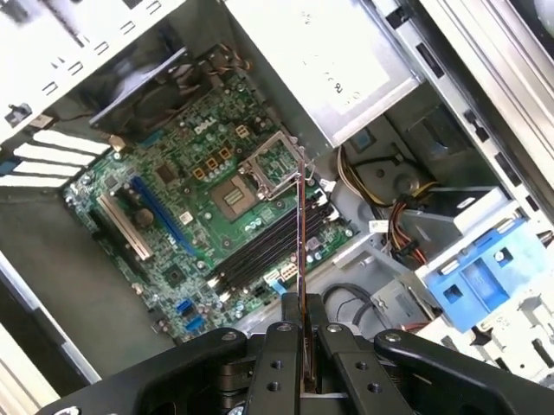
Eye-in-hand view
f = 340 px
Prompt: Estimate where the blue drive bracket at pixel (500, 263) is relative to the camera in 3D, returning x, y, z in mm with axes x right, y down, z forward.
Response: (157, 37, 239)

